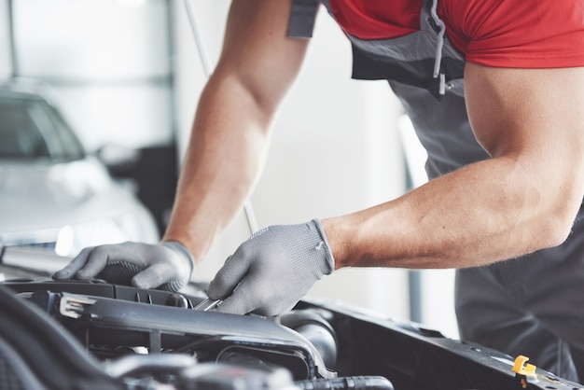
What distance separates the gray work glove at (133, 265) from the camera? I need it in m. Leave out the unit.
1.56

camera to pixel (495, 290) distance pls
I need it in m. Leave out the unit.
1.82

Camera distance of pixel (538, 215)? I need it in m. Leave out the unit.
1.40

